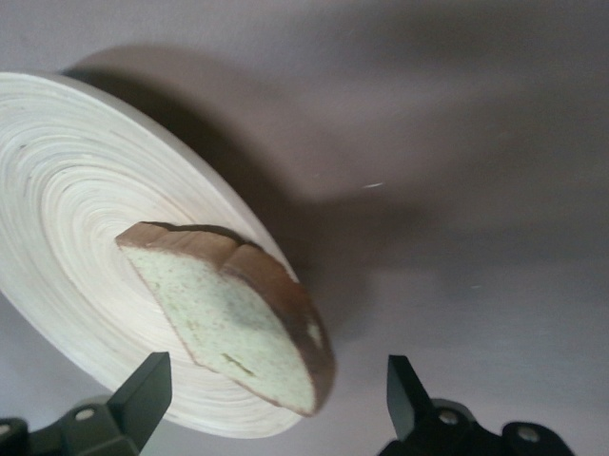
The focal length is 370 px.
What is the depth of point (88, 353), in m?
0.35
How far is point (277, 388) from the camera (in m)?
0.21
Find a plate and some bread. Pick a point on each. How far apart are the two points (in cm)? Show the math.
Plate: pixel (89, 168), depth ≈ 22.5 cm
Bread: pixel (245, 322), depth ≈ 18.8 cm
Gap across the image ≈ 13.3 cm
Depth gap = 22.5 − 18.8 = 3.7 cm
Distance = √(gap across the image² + depth gap²) = √(13.3² + 3.7²) = 13.8 cm
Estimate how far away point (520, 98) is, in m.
0.14
